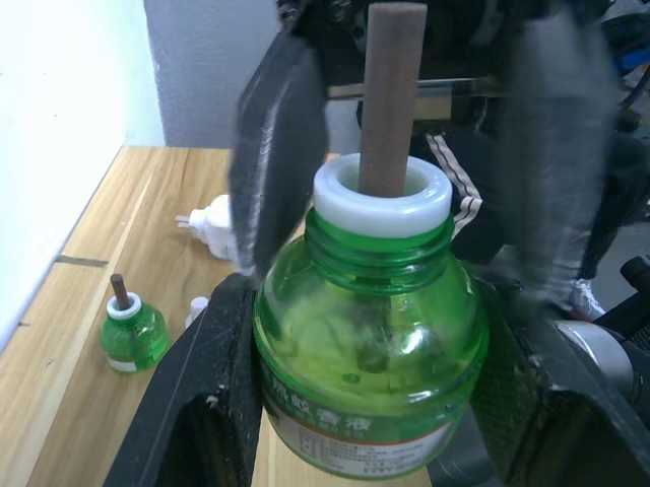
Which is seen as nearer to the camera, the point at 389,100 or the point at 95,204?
the point at 389,100

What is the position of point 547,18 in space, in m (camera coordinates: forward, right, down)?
(0.077, 0.044, -0.043)

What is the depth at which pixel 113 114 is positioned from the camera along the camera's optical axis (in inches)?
19.22

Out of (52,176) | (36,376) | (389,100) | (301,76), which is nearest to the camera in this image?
(389,100)

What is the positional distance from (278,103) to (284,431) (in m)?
0.060

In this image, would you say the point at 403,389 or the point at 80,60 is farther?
the point at 80,60

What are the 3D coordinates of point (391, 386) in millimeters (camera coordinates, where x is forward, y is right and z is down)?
(63, 11, 23)

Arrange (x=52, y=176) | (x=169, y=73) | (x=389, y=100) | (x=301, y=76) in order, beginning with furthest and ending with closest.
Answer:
(x=169, y=73)
(x=52, y=176)
(x=301, y=76)
(x=389, y=100)

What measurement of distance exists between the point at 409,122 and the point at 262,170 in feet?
0.084

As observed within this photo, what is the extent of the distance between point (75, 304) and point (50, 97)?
181 mm

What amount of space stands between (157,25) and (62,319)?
0.498 metres

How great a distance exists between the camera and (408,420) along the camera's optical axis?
6.4cm

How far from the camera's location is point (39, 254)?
321mm

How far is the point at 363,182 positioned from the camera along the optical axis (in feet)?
0.219

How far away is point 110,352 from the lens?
260 mm

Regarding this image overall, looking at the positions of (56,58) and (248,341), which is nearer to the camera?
(248,341)

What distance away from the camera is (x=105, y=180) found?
0.450 meters

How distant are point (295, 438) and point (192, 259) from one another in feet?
1.024

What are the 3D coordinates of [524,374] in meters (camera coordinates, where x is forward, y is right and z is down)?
(0.061, 0.031, 0.021)

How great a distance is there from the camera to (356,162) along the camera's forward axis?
0.072 metres

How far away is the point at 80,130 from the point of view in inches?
15.81

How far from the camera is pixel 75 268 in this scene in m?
0.342
